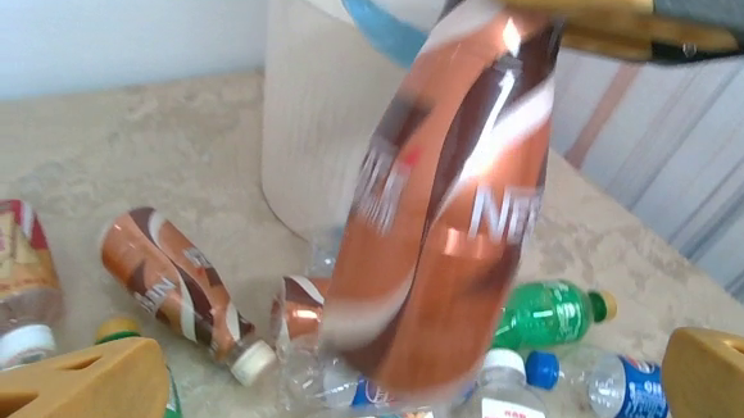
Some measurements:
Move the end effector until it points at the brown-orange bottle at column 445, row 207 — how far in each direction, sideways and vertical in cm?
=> Right by 1.0 cm; up by 0.4 cm
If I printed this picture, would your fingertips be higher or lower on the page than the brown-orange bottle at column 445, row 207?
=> Lower
